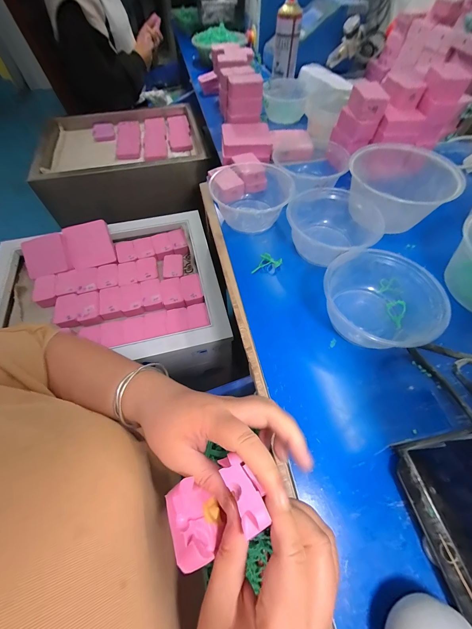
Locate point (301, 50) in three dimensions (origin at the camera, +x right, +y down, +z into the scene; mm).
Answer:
(199, -802, 753)

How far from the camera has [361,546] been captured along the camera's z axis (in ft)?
0.719

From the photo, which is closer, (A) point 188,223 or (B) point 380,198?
(B) point 380,198

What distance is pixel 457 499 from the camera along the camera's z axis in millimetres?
196

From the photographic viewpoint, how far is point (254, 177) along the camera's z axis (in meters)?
0.461

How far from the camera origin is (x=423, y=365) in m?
0.300

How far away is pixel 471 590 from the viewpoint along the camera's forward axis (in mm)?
192

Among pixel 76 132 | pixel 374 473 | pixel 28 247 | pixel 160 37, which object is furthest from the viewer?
pixel 160 37

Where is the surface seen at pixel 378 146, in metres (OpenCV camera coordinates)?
(0.244, -0.287, 0.424)

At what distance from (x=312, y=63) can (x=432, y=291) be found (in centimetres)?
90.1

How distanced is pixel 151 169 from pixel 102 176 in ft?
0.437

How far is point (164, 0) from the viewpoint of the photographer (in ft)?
4.462

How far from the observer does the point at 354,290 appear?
1.162 feet

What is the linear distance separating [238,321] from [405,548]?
0.896 ft

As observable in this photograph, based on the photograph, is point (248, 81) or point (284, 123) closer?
point (248, 81)

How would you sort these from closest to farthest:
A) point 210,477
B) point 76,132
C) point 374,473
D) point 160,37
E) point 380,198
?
1. point 210,477
2. point 374,473
3. point 380,198
4. point 76,132
5. point 160,37

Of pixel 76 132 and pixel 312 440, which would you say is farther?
pixel 76 132

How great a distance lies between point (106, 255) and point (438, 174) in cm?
68.5

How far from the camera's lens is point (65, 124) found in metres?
0.852

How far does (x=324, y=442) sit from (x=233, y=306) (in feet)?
0.646

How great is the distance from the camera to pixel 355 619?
0.640 feet

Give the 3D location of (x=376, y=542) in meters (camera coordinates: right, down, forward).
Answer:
(0.125, 0.202, 0.220)

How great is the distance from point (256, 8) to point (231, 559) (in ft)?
4.451
